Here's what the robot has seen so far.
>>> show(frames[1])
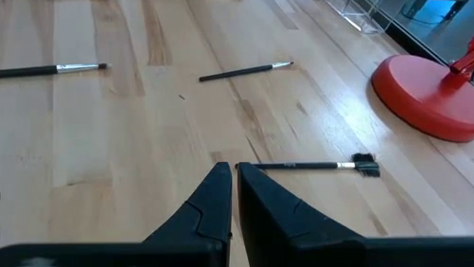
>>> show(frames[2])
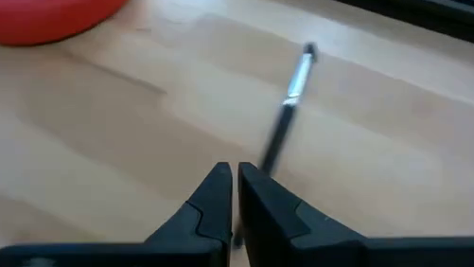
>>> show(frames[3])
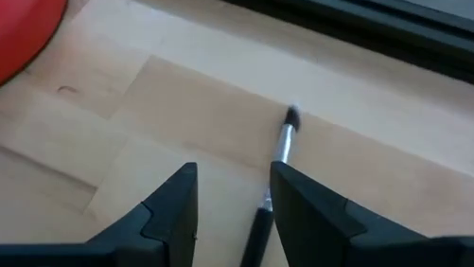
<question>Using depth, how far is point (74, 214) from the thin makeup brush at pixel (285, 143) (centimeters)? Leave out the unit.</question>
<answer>9.9</answer>
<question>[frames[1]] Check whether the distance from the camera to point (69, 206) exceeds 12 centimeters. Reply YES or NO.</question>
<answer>YES</answer>
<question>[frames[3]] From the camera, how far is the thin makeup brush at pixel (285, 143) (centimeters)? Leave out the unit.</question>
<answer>14.8</answer>
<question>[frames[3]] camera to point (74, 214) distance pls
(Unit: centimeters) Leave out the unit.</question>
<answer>12.7</answer>
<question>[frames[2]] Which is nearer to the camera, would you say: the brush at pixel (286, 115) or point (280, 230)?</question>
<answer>point (280, 230)</answer>
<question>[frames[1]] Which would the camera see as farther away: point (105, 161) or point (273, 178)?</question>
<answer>point (273, 178)</answer>
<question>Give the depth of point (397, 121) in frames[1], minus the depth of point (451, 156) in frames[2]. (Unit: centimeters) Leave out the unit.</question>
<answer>22.1</answer>
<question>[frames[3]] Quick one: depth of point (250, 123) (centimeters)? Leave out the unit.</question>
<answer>15.1</answer>
